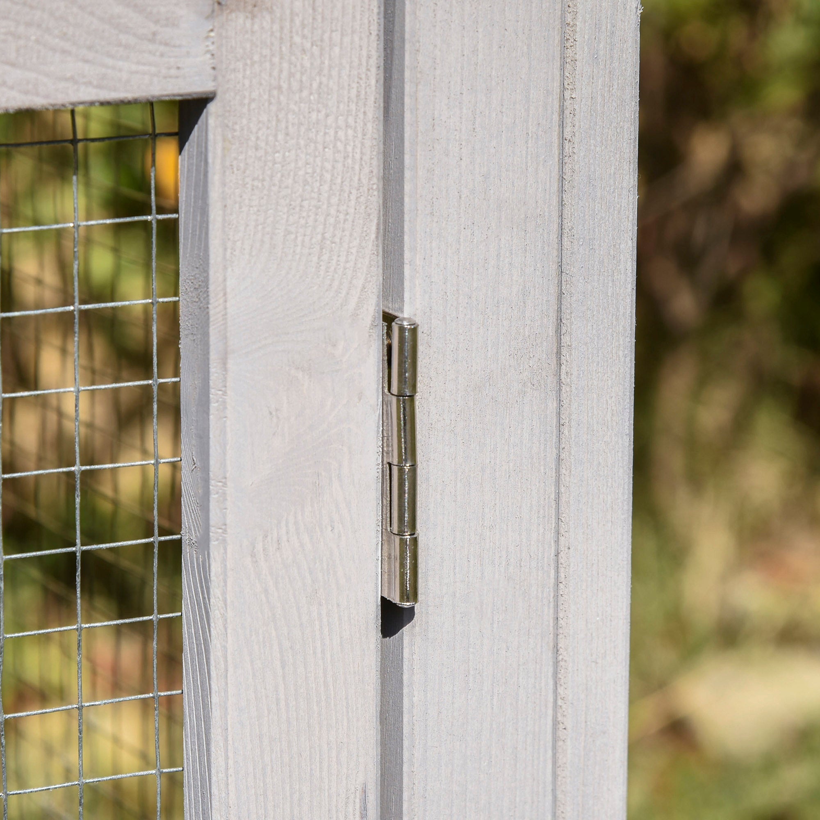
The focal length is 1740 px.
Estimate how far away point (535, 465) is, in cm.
30.1
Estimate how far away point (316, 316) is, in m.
0.28
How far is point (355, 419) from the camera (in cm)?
28.5
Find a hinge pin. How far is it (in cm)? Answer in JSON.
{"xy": [401, 464], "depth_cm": 29.0}
